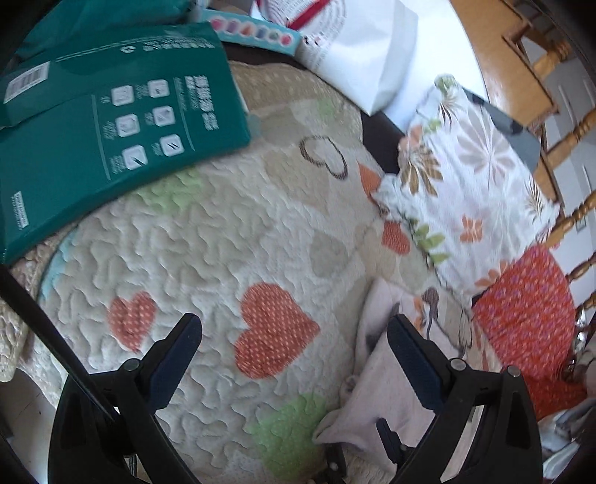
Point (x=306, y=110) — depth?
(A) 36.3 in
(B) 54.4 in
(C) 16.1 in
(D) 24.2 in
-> C
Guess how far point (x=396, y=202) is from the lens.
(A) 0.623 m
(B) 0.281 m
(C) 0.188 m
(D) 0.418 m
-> D
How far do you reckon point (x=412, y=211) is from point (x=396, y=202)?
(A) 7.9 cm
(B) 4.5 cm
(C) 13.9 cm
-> B
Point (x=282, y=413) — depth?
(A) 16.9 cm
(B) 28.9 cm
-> A
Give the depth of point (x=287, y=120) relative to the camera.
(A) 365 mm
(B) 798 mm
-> A
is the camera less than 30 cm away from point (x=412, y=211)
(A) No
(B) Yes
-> A
